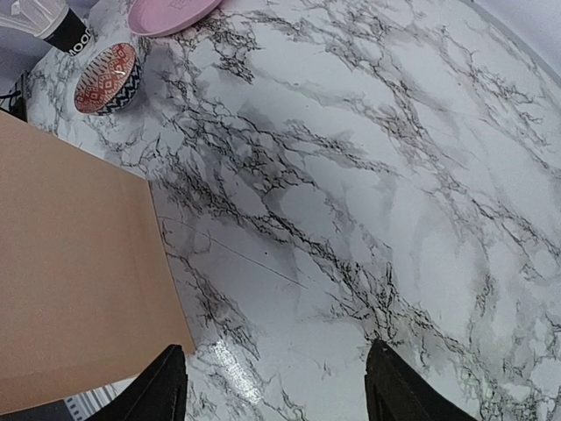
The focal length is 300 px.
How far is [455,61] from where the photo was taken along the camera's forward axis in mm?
286

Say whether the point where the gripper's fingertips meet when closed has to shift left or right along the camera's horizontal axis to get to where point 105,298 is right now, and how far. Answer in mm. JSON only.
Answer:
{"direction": "left", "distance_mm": 135}

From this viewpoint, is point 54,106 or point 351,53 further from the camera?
point 54,106

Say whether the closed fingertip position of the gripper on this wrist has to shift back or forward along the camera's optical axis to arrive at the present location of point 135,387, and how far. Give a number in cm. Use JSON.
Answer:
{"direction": "back", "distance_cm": 3.0}

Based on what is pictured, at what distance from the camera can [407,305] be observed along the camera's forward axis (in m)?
0.251

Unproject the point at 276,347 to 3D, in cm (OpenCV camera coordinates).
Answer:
(0.3, 13.5, 27.2)

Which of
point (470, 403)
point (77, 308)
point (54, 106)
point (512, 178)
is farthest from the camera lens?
point (54, 106)

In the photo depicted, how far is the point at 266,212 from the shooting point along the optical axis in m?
0.304

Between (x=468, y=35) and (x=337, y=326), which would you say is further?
(x=468, y=35)

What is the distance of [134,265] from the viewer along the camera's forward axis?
0.263 meters

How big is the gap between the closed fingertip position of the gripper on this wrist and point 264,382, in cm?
21.2

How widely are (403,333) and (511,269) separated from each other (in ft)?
0.418

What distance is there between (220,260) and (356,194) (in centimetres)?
15.2

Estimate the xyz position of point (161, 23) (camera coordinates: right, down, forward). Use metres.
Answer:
(-0.185, -0.307, 0.414)

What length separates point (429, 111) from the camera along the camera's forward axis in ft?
0.928

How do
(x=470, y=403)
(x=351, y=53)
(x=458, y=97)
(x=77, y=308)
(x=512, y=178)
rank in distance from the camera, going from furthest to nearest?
(x=351, y=53), (x=458, y=97), (x=512, y=178), (x=470, y=403), (x=77, y=308)

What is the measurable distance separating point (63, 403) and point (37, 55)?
80.5 cm

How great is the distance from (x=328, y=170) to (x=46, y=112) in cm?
55.3

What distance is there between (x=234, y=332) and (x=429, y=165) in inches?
10.12

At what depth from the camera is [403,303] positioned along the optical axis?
0.253m

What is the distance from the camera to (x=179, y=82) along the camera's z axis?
1.231 feet

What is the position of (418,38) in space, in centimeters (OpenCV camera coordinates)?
(18.0, -21.0, 30.4)

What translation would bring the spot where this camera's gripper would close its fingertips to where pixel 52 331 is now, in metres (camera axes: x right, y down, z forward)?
(-0.143, 0.027, 0.053)

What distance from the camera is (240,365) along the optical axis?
0.906ft

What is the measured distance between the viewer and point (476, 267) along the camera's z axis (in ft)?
0.789

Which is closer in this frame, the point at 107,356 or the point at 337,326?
the point at 107,356

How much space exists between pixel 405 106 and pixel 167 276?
315 mm
